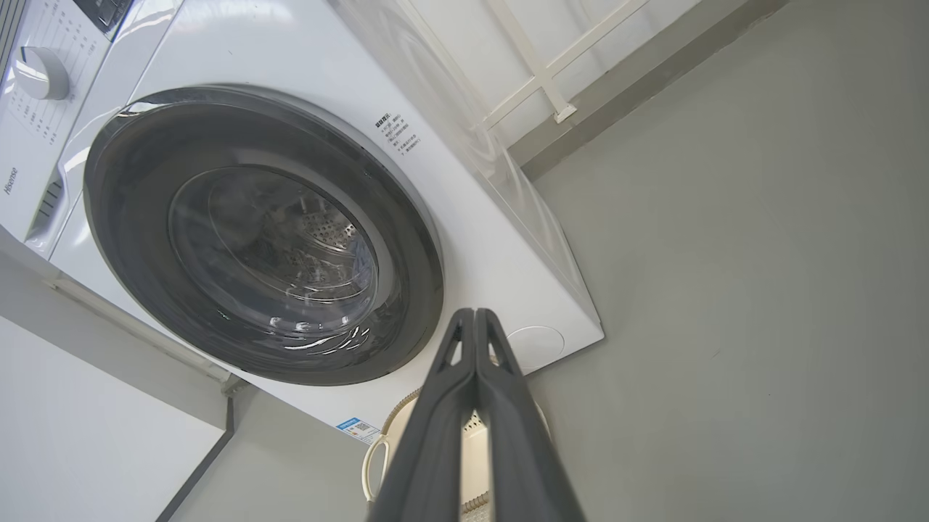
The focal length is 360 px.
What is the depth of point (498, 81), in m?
1.06
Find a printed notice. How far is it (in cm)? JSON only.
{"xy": [392, 124], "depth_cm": 38.0}
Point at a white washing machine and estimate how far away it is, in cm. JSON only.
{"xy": [288, 211], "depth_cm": 48.2}
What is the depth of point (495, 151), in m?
0.62
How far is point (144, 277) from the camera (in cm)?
48.2
